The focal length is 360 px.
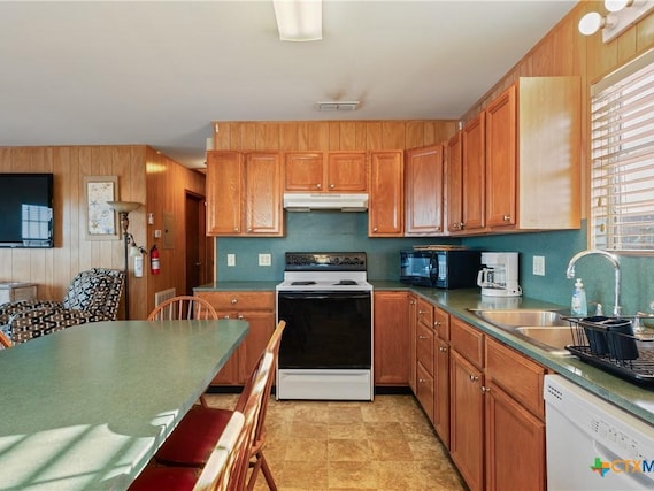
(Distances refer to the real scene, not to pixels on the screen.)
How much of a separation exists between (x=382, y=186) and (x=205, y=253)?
444 cm

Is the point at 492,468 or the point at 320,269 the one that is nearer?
the point at 492,468

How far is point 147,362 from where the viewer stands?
1.27 meters

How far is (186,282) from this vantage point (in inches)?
228

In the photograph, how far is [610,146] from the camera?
64.4 inches

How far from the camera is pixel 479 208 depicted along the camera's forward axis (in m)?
2.30

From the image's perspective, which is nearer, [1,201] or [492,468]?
[492,468]

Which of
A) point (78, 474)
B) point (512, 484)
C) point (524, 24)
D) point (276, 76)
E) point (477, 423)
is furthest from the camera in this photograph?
point (276, 76)

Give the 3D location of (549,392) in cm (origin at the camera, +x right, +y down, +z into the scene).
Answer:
(69, 45, 113)

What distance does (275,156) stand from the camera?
129 inches

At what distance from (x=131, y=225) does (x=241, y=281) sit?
6.32 feet

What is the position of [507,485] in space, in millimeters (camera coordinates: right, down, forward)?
(699, 931, 1415)

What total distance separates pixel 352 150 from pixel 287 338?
71.2 inches

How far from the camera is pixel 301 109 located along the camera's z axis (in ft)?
10.4

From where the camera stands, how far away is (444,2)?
1.81m

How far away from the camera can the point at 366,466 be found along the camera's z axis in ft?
6.88

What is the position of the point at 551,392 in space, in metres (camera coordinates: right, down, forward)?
(0.69, 0.45, 1.12)

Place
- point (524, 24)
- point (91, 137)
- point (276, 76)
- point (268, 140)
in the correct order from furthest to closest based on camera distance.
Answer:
point (91, 137) > point (268, 140) > point (276, 76) > point (524, 24)

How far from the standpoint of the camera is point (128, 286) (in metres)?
4.39

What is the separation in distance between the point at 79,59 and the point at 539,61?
2.88 meters

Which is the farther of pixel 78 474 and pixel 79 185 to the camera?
pixel 79 185

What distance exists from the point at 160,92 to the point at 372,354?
8.92 feet

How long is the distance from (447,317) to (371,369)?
1.11m
